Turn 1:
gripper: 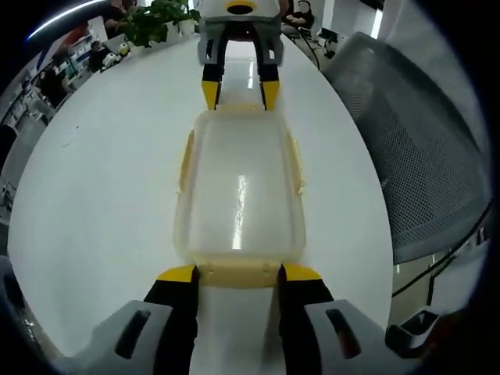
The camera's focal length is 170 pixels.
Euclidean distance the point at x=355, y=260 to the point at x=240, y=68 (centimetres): 37.6
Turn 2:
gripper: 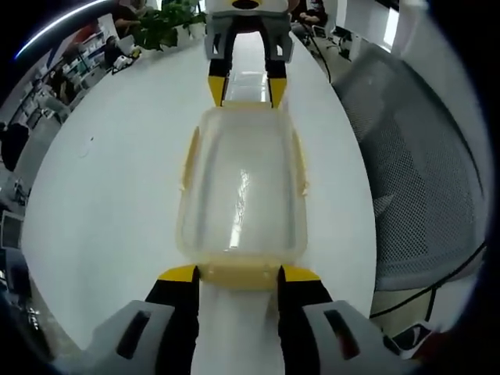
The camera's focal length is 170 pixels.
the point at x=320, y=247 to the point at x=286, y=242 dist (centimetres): 4.3
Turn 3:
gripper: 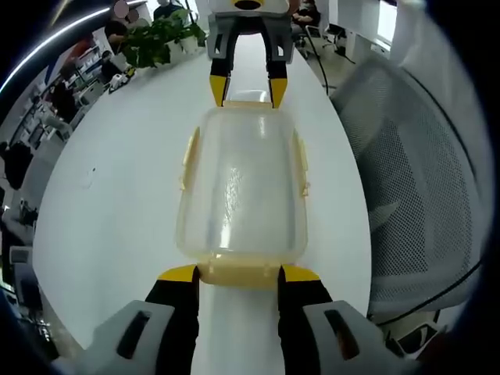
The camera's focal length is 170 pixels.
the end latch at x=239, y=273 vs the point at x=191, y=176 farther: point at x=191, y=176
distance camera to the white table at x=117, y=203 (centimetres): 25.0
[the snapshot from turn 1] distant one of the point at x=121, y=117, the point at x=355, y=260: point at x=121, y=117
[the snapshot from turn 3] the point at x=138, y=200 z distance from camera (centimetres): 24.6
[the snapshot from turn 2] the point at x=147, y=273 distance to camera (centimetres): 15.7
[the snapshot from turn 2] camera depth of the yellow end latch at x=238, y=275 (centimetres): 10.8
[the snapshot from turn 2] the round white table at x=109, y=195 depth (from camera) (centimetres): 20.6
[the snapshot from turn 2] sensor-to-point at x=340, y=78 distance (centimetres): 28.4
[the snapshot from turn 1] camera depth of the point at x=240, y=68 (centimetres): 27.9
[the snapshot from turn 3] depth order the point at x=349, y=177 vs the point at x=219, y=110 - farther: point at x=349, y=177
